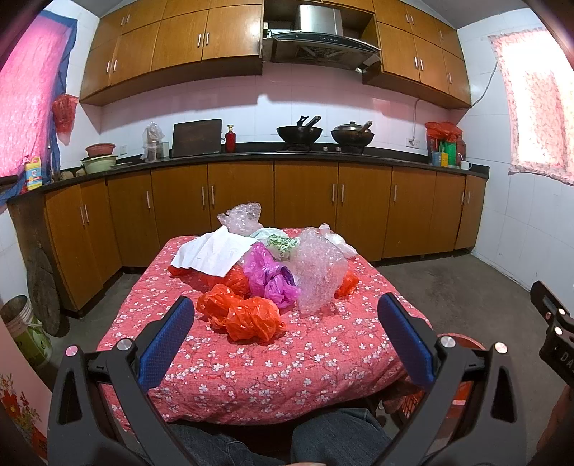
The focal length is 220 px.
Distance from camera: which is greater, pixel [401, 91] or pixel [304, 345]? For pixel [401, 91] versus pixel [304, 345], the deeper object is pixel [401, 91].
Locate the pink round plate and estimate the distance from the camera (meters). The camera can't see the pink round plate from here.
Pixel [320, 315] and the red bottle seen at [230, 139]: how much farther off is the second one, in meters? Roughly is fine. Compared with pixel [320, 315], the red bottle seen at [230, 139] is farther from the lens by 1.2 meters.
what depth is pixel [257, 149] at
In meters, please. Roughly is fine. The range from the camera to pixel [257, 149] is 1.6 meters.
